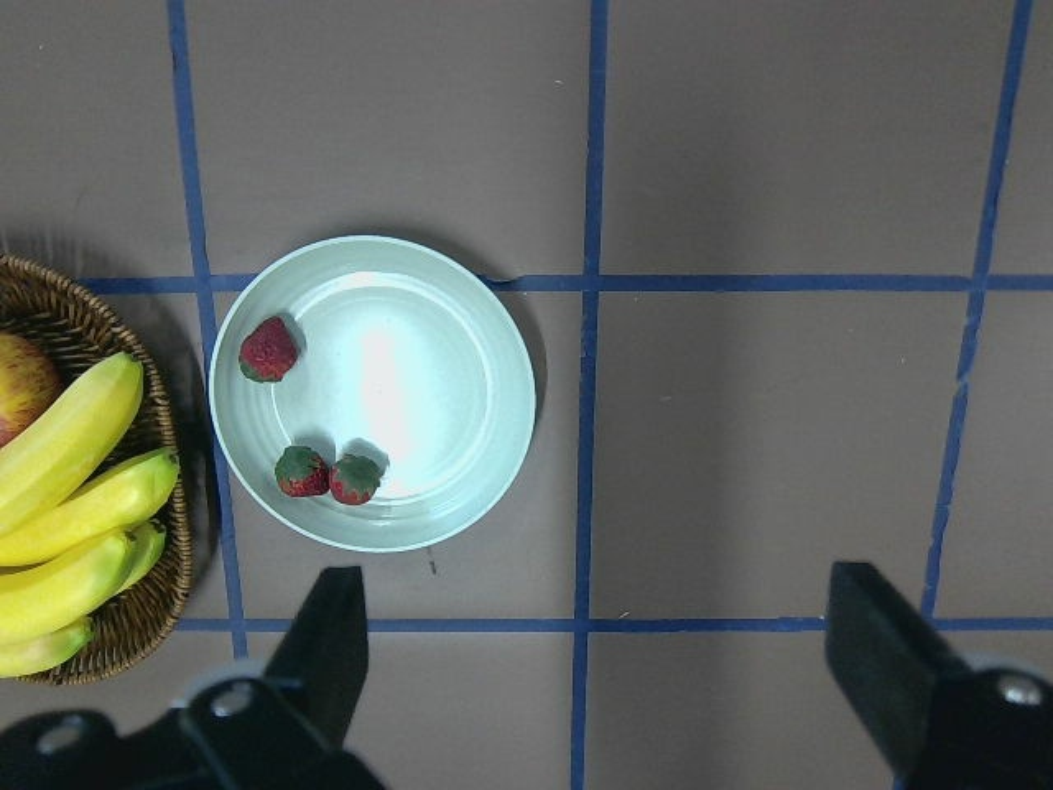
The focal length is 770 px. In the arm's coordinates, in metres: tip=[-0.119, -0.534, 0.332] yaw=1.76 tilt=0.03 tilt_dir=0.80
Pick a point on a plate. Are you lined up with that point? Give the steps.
Plate: at (412, 377)
Spot straight below the gripper: (559, 332)
Offset right in the image ≈ -0.093 m
Offset up in the image ≈ -0.026 m
Image right, in the arm's axes = (cos(yaw), sin(yaw)) = (cos(1.76), sin(1.76)) = (-0.188, 0.982)
Image up, in the arm's axes = (-sin(yaw), cos(yaw)) = (-0.982, -0.188)
Move = offset right × image right + offset up × image up = -0.093 × (-0.188, 0.982) + (-0.026) × (-0.982, -0.188) = (0.043, -0.086) m
Target = tip + move = (-0.119, -0.534) + (0.043, -0.086) = (-0.076, -0.620) m
Length of the move = √(0.043² + (-0.086)²) = 0.096 m
Lined up (within 0.02 m)? 0.096 ≥ 0.02, so no
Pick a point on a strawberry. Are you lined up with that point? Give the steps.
Strawberry: at (269, 354)
Spot straight below the gripper: (559, 332)
Offset right in the image ≈ -0.170 m
Offset up in the image ≈ -0.004 m
Image right, in the arm's axes = (cos(yaw), sin(yaw)) = (cos(1.76), sin(1.76)) = (-0.188, 0.982)
Image up, in the arm's axes = (-sin(yaw), cos(yaw)) = (-0.982, -0.188)
Move = offset right × image right + offset up × image up = -0.170 × (-0.188, 0.982) + (-0.004) × (-0.982, -0.188) = (0.036, -0.166) m
Target = tip + move = (-0.119, -0.534) + (0.036, -0.166) = (-0.083, -0.700) m
Length of the move = √(0.036² + (-0.166)²) = 0.170 m
Lined up (within 0.02 m)? 0.170 ≥ 0.02, so no
